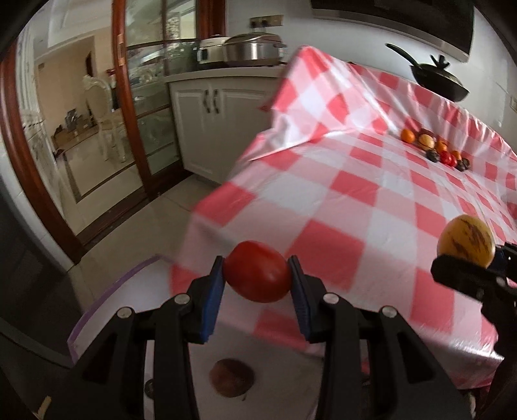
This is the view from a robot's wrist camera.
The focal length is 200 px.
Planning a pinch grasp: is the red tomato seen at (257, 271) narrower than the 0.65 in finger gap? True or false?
False.

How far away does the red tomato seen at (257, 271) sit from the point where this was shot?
99 mm.

